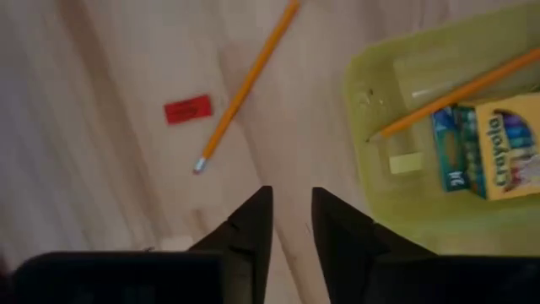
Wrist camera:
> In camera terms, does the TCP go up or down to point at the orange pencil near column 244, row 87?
up
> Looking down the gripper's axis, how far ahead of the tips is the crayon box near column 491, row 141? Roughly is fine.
0.08m
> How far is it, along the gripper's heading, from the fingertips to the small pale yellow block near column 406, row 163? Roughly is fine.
0.12m
